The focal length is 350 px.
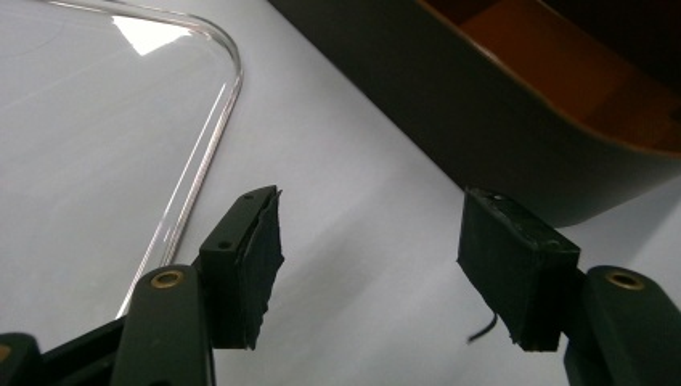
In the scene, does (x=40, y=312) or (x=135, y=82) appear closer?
(x=40, y=312)

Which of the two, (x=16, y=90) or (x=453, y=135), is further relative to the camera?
(x=16, y=90)

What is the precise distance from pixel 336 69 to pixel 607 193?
0.128m

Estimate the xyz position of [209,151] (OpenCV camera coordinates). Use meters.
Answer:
(-0.059, -0.019, 0.158)

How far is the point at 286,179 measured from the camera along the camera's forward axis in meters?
0.154

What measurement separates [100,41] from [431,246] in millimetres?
196

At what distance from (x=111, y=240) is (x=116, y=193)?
0.021m

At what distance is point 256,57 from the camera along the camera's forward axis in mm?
181

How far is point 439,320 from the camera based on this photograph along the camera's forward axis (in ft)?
0.439

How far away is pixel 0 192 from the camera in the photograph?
146mm

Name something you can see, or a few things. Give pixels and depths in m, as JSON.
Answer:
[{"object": "tray wall", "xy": [482, 121], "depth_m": 0.117}]

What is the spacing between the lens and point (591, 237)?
0.491ft

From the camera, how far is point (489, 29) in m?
0.194

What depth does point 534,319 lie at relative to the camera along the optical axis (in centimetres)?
6.9

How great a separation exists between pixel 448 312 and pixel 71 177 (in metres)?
0.168

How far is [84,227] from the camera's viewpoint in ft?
0.465

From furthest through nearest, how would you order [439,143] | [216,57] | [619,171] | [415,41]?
[216,57]
[439,143]
[415,41]
[619,171]

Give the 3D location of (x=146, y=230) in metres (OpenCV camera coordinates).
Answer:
(-0.080, 0.015, 0.142)
